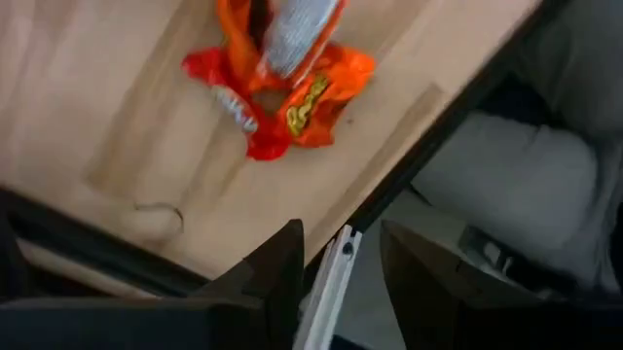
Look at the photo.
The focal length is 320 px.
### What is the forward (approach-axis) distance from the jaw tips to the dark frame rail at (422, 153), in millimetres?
Around 151 millimetres

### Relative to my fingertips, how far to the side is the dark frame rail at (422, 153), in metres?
0.078 metres to the right

